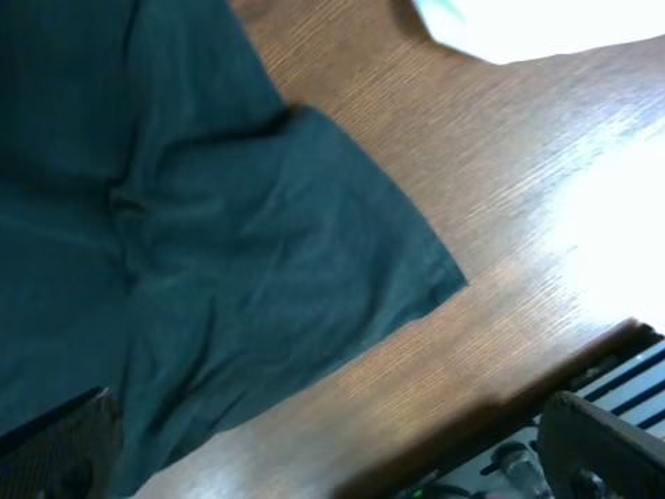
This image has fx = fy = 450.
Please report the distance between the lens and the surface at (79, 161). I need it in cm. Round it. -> Somewhere near 31 cm.
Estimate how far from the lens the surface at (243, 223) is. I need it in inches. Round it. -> Approximately 12 in.
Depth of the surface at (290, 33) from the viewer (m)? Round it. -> Roughly 0.28 m.
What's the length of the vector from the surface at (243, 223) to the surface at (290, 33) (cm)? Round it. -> Roughly 13 cm in a straight line.
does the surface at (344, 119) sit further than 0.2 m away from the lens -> Yes.
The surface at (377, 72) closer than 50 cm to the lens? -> Yes.
